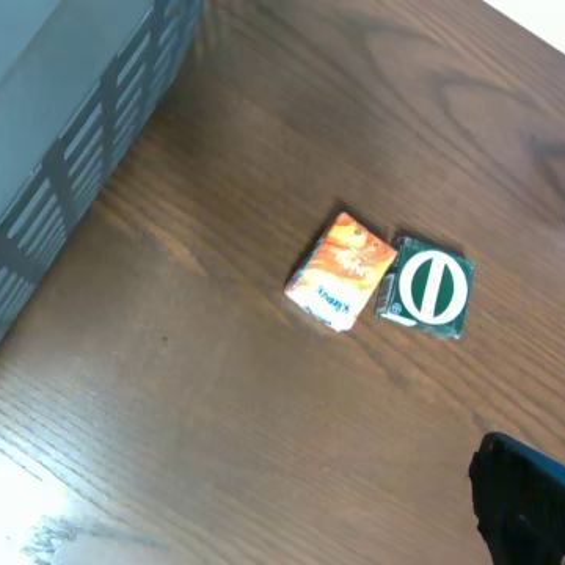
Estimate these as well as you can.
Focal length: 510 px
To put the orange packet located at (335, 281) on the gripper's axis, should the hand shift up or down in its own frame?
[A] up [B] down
[B] down
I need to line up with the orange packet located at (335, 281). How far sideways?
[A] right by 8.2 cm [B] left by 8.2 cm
[A] right by 8.2 cm
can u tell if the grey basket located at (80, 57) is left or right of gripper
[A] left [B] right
[A] left
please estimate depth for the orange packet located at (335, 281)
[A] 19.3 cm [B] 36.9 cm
[B] 36.9 cm
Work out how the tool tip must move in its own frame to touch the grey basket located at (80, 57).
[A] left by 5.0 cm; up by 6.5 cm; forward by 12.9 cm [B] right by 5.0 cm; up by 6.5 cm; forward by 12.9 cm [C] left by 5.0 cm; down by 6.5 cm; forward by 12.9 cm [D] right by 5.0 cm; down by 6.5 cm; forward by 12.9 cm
[A] left by 5.0 cm; up by 6.5 cm; forward by 12.9 cm
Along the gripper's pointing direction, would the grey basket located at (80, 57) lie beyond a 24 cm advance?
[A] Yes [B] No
[B] No
